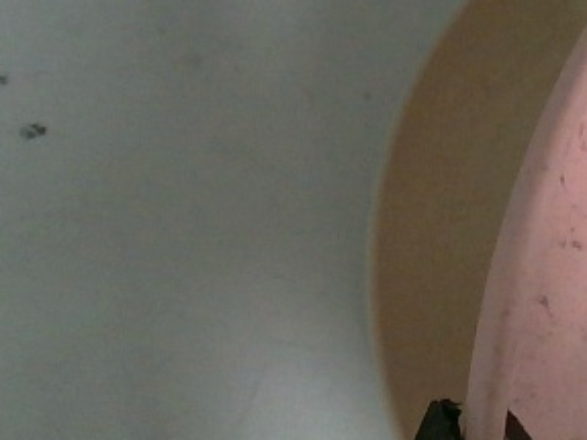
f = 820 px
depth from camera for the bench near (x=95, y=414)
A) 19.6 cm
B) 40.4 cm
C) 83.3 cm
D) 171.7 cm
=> A
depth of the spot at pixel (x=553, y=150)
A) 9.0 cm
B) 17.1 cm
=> A
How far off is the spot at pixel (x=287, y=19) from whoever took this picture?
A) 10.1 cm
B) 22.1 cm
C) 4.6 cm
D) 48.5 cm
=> B
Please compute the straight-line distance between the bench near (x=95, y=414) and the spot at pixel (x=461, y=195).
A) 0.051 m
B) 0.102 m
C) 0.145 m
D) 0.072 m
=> B
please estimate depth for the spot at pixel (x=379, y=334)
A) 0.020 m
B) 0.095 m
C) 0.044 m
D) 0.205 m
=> D
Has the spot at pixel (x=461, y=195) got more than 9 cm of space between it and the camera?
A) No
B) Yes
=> B
